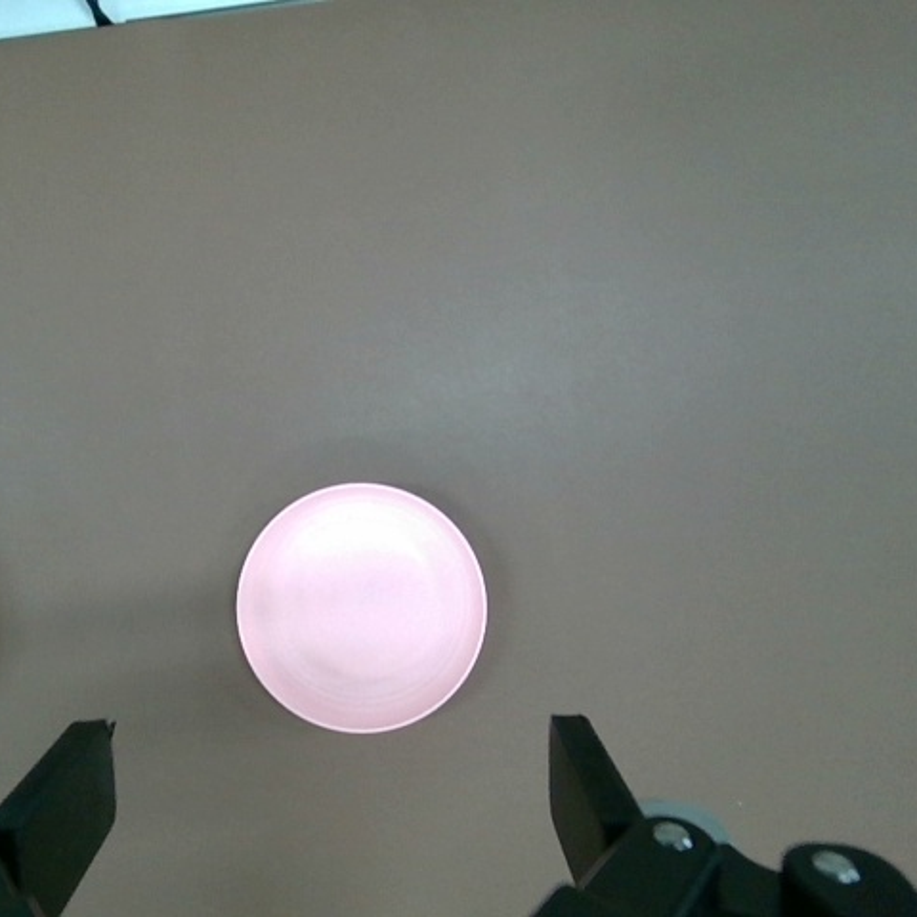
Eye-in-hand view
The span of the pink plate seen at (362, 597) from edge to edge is 0.197 meters.
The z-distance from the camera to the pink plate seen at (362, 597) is 0.599 meters.
